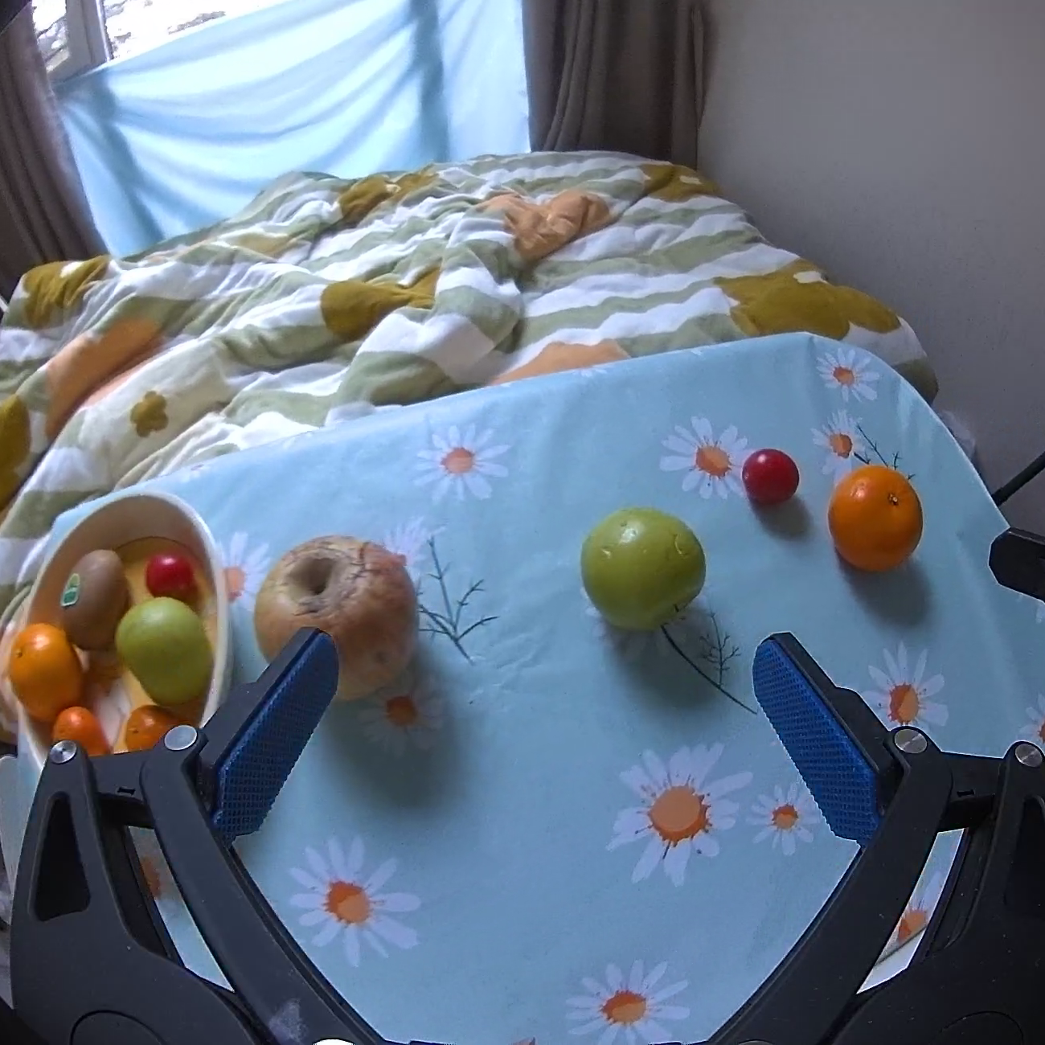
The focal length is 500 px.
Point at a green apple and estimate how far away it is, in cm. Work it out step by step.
Position in the image: (641, 567)
Endpoints: (598, 609), (684, 523)
Span in the image = √((684 - 598)² + (609 - 523)²) = 122 px
True span ≈ 5.1 cm
Depth = focal length × true span / span in the image = 500 × 5.1 / 122 = 20.9 cm
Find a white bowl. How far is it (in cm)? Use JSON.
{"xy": [205, 542], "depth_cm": 20.9}
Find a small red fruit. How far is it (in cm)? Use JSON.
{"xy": [769, 477], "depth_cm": 24.8}
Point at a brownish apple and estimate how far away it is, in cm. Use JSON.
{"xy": [338, 610], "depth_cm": 16.7}
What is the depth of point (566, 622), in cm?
22.8
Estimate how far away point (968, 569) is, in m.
0.23
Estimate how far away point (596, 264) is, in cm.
72.5
